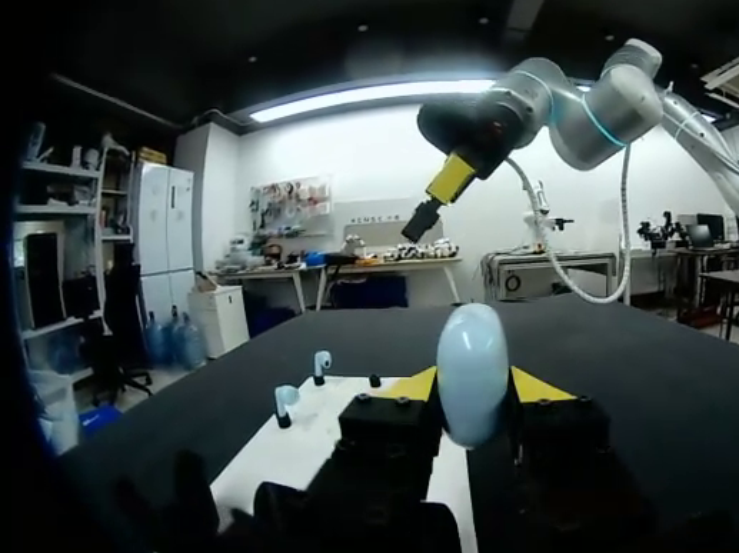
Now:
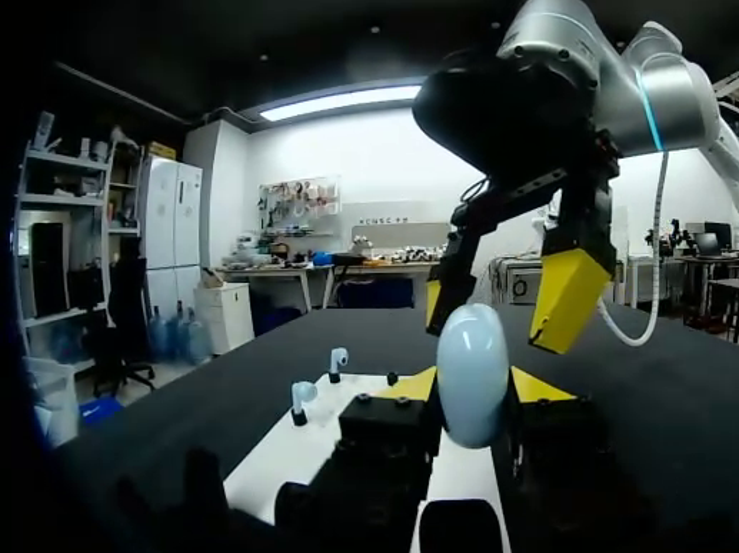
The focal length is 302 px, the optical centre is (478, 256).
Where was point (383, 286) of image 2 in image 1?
[377, 284]
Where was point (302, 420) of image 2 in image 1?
[286, 423]
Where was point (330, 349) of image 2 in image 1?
[315, 352]
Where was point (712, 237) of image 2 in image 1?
[705, 229]
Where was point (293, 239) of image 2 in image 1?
[286, 240]
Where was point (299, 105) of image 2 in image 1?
[288, 105]
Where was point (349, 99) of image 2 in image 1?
[338, 98]
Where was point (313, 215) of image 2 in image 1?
[305, 215]
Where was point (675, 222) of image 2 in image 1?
[667, 214]
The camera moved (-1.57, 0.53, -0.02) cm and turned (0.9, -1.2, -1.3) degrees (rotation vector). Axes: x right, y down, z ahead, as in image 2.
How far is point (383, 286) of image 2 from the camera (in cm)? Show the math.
In image 1: (377, 284)
Lens distortion: small
With the camera's turn undone = (377, 284) rotated by (-0.9, 1.2, 1.3) degrees = (383, 286)
Shift in x = 383 - 383 = 0 px, too small to triangulate
Depth: about 267.0 cm
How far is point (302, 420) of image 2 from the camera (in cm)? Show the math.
In image 1: (286, 423)
Lens distortion: too large to triangulate
Depth: about 17.0 cm
